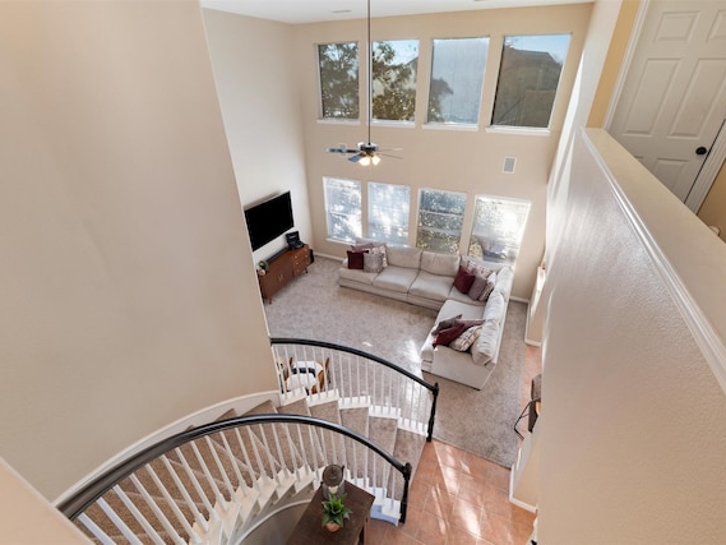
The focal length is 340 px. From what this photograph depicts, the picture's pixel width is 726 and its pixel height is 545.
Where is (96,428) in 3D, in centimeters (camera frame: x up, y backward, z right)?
(-93, -209, -158)

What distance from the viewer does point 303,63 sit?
6461mm

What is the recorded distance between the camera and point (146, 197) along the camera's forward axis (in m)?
2.04

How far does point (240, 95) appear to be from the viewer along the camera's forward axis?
5.49 metres

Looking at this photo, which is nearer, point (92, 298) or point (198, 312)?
point (92, 298)

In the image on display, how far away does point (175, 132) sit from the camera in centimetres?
210

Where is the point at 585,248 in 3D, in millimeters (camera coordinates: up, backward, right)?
(141, -1948, 1288)

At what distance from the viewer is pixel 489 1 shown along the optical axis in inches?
177

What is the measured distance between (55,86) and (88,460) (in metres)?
2.03

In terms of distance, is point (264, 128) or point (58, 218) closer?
point (58, 218)

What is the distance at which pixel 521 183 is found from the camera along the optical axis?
5.67 metres

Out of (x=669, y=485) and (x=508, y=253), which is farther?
(x=508, y=253)

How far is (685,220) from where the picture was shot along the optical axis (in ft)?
3.68

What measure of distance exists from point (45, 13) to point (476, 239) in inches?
246

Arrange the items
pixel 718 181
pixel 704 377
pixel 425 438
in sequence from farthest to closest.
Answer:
pixel 425 438 → pixel 718 181 → pixel 704 377

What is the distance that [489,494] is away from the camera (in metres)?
3.47

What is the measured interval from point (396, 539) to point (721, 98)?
182 inches

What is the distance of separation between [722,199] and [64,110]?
182 inches

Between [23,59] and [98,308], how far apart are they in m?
1.19

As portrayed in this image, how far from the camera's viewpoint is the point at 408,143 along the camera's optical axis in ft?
20.5

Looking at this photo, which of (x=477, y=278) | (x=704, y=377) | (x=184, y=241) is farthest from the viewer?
(x=477, y=278)

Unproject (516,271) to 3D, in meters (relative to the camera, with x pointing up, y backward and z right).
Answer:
(0.02, -6.38, 2.90)

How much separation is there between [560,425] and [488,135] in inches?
200
